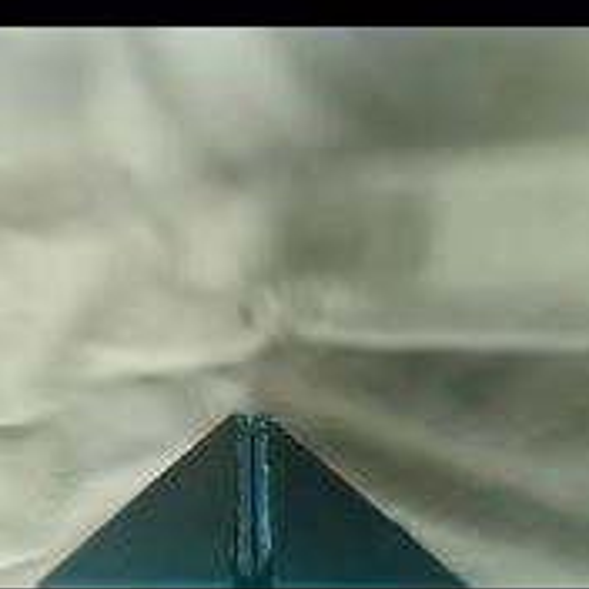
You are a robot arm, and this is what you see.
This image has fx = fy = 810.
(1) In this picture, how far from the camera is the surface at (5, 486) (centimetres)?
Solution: Seen from the camera, the surface at (5, 486) lies at a depth of 23.3 cm.
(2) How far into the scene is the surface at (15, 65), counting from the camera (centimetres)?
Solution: Seen from the camera, the surface at (15, 65) lies at a depth of 20.3 cm.
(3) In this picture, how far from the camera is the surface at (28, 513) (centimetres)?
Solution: The range from the camera to the surface at (28, 513) is 24.1 cm.
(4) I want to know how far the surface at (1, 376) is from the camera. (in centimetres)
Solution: The surface at (1, 376) is at a depth of 22.3 cm.
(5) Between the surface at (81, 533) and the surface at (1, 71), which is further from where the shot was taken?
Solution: From the camera's viewpoint, the farther of the surface at (1, 71) and the surface at (81, 533) is the surface at (81, 533).
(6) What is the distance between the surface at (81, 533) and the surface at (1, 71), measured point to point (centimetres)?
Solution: The surface at (81, 533) and the surface at (1, 71) sit about 14.7 cm from each other.
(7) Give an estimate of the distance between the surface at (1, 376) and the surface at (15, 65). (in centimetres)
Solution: Taking depth into account, the surface at (1, 376) and the surface at (15, 65) are 8.5 cm apart.
